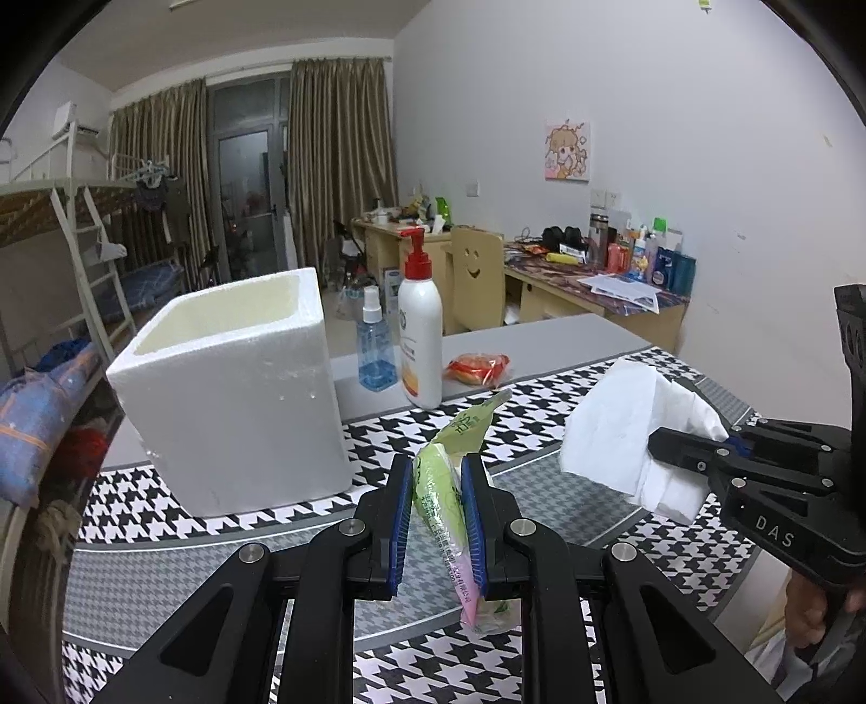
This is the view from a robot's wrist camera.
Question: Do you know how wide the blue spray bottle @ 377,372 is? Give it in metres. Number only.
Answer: 0.041

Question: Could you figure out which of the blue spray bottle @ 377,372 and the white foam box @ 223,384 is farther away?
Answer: blue spray bottle

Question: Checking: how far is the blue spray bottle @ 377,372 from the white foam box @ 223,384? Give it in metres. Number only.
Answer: 0.233

